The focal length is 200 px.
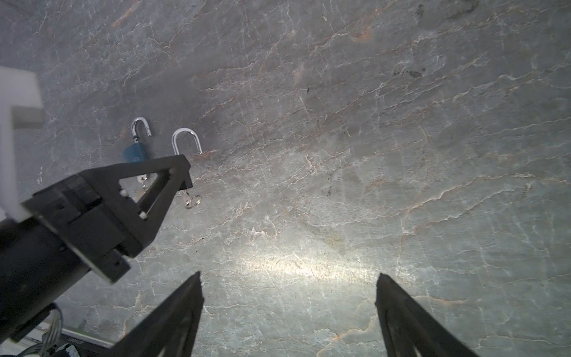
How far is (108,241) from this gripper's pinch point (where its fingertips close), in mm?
119

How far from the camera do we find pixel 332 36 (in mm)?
224

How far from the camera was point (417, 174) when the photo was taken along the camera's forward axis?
202mm

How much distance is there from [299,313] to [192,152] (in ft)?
0.808

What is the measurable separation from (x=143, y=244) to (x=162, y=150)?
0.631 feet

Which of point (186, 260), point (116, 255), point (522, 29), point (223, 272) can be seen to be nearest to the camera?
point (116, 255)

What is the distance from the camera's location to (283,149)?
9.65 inches

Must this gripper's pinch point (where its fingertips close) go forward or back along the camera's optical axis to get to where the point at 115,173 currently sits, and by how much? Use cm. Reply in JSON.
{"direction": "forward", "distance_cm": 5.3}

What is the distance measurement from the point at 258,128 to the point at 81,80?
37.4 centimetres

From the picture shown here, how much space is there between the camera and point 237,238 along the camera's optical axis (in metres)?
0.268

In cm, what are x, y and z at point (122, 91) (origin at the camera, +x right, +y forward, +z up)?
(-27.5, 33.1, 12.4)

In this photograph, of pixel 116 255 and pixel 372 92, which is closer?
pixel 116 255

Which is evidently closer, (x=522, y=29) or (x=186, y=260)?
(x=522, y=29)

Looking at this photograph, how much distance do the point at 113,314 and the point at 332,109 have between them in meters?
0.486

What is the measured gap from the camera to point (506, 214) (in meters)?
0.181

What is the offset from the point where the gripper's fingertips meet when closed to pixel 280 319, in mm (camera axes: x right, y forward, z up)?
(-9, 157, -124)

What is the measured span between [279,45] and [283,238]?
221mm

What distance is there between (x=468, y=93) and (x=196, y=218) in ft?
1.129

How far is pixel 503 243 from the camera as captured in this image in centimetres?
18.2

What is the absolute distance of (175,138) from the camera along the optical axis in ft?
0.976

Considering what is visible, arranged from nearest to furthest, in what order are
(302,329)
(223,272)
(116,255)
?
1. (116,255)
2. (302,329)
3. (223,272)

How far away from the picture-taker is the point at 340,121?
0.224m

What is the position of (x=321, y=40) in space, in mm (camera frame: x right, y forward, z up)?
(37, 228, 141)

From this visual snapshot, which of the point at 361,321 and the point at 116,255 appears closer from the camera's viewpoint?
the point at 116,255

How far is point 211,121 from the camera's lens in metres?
0.277

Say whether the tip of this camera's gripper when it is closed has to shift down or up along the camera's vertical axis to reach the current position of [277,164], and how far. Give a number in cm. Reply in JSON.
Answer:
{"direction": "up", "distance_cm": 5.8}

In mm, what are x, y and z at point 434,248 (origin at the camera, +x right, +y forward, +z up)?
(144, 199, -71)
